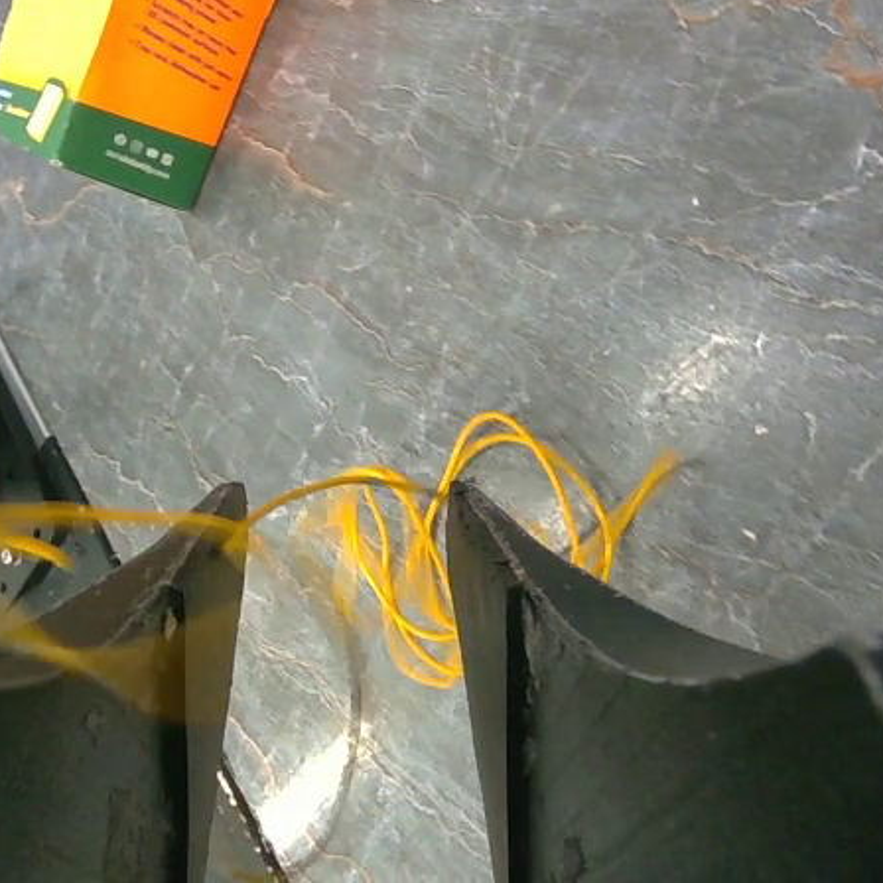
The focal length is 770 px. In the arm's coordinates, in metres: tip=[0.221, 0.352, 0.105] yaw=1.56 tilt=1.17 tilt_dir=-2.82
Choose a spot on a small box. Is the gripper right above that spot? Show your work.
Small box: pixel (129, 40)
Where the gripper would land: (542, 515)
Error right in the image: about -0.122 m
Error up in the image: about 0.172 m
Image right, in the arm's axes = (cos(yaw), sin(yaw)) = (cos(1.56), sin(1.56)) = (0.011, 1.000)
Image up, in the arm's axes = (-sin(yaw), cos(yaw)) = (-1.000, 0.011)
Move = error right * image right + error up * image up = -0.122 * (0.011, 1.000) + 0.172 * (-1.000, 0.011) = (-0.173, -0.120) m
Goal = tip + move = (0.221, 0.352) + (-0.173, -0.120) = (0.048, 0.232) m
Length of the move = sqrt((-0.173)^2 + (-0.120)^2) = 0.211 m
Lined up (within 0.02 m)? 0.211 >= 0.02, so no
